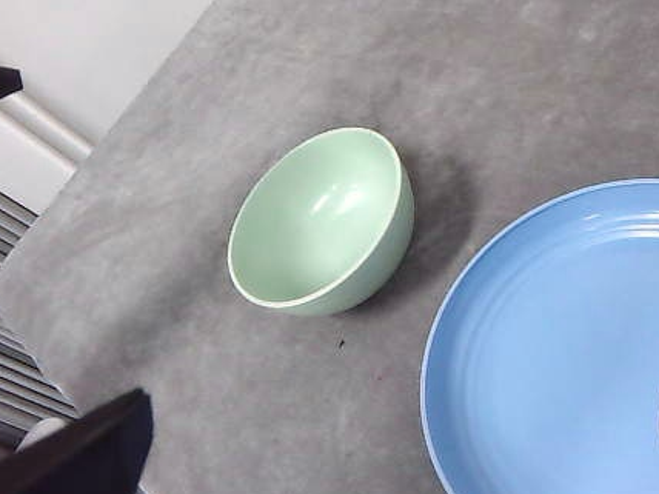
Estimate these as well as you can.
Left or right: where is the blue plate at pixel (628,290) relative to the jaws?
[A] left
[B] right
B
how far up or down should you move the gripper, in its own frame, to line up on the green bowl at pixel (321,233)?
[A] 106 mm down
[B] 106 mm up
A
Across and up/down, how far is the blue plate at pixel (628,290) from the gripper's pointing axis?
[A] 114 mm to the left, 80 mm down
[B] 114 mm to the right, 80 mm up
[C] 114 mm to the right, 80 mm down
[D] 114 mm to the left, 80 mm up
C
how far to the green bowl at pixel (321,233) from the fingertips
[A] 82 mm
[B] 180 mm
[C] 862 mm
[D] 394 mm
D
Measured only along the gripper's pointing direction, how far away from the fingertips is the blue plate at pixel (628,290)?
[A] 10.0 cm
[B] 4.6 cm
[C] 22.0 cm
C
